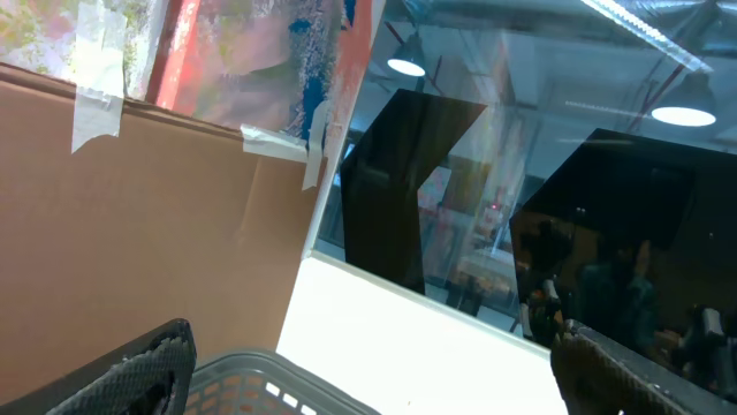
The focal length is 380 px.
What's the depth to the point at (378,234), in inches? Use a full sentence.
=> The range from the camera to the point at (378,234) is 32.8 in.
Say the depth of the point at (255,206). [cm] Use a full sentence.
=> The distance from the camera to the point at (255,206) is 67.5 cm.
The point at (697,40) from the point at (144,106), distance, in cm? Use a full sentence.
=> The Euclidean distance from the point at (697,40) to the point at (144,106) measures 84.0 cm.
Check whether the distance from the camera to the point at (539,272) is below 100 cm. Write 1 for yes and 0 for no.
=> 1
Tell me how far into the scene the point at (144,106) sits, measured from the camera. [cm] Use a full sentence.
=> Looking through the camera, the point at (144,106) is about 46.2 cm away.
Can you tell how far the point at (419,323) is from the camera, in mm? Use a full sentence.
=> The point at (419,323) is at a depth of 780 mm.
